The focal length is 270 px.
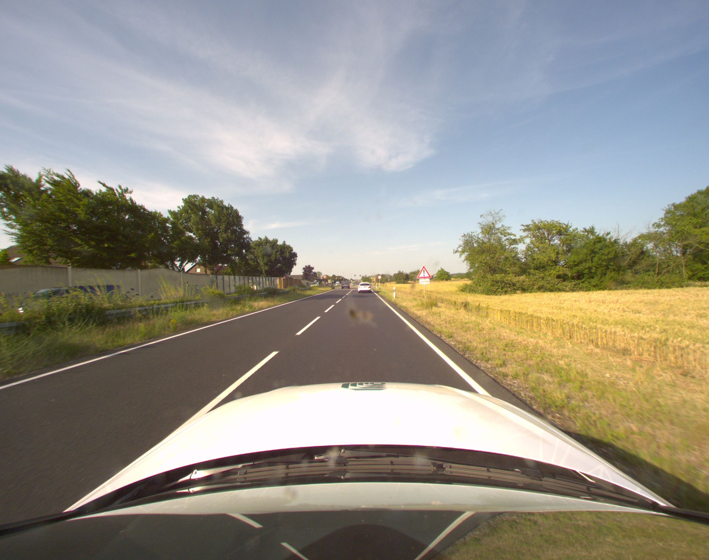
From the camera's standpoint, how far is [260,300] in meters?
20.3

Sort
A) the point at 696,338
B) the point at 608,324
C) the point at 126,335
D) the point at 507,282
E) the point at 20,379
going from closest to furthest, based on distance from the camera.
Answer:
1. the point at 20,379
2. the point at 696,338
3. the point at 126,335
4. the point at 608,324
5. the point at 507,282

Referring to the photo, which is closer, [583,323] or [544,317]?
[583,323]

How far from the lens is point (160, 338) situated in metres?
7.93

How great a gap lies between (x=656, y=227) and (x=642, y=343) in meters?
38.7

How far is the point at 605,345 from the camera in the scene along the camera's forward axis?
25.4 feet

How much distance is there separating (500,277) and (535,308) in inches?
496

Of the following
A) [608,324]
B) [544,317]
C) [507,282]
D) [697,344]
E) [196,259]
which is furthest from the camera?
[196,259]

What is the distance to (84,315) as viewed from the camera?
8286mm

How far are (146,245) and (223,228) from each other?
19160mm

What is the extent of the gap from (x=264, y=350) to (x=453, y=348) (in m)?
4.26

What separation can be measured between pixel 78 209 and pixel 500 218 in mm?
38899

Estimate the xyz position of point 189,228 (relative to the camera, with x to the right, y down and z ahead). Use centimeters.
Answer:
(-2611, -809, 4348)

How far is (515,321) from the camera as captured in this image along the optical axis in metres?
12.1

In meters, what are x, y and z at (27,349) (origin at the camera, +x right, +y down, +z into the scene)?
(-7.01, 1.47, 5.95)

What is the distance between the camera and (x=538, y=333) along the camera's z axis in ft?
27.7

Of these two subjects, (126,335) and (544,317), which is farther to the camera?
(544,317)

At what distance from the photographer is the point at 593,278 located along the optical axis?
26.0 metres

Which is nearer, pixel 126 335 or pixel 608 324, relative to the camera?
pixel 126 335

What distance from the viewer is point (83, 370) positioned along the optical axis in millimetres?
5117

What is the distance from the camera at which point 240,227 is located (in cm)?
4894

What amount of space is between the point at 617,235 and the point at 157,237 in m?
50.7

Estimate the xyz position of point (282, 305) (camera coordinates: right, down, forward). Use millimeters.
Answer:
(-4957, 1748, 18942)
